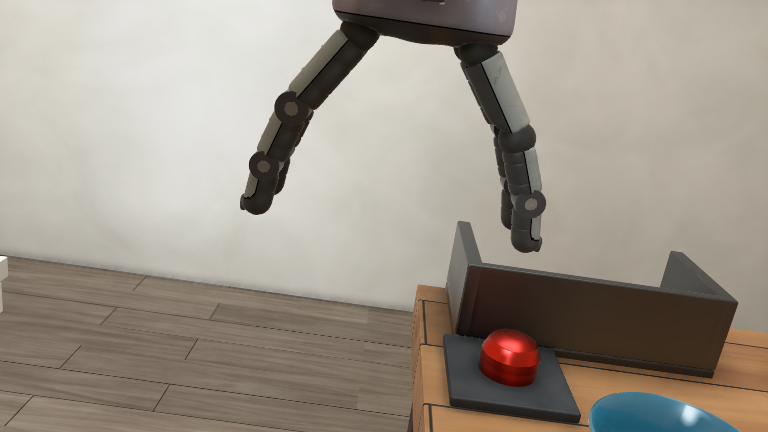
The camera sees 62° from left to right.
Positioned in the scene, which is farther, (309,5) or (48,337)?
(309,5)

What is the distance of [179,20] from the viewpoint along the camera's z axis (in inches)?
84.30

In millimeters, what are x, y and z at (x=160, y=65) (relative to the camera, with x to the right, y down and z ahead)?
(-765, -515, 2190)

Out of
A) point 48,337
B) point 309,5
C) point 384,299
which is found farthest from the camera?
point 384,299

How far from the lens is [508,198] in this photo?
374mm

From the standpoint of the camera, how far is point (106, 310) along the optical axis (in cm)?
215.0

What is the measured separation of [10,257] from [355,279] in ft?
4.290

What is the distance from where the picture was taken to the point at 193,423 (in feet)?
5.479

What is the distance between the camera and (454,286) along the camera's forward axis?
0.621 m

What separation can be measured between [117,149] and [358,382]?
1197 mm

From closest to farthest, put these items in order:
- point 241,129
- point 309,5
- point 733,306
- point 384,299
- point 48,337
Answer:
point 733,306 < point 48,337 < point 309,5 < point 241,129 < point 384,299

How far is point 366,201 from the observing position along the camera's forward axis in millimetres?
2319

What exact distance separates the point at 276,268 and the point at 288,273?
49mm

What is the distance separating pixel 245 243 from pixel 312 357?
0.563 meters

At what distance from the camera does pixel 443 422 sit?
0.465m

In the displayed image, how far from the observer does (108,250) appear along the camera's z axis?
2411mm

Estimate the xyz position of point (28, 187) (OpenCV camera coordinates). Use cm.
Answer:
(-130.1, -10.4, 234.2)

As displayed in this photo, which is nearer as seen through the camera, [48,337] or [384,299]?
[48,337]

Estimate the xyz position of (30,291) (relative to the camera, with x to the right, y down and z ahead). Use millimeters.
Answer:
(-1215, 260, 2200)

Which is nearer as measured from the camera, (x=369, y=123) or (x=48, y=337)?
(x=48, y=337)

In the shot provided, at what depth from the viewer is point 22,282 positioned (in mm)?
2251

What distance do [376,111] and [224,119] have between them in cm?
53.4

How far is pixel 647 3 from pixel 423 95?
0.781 m
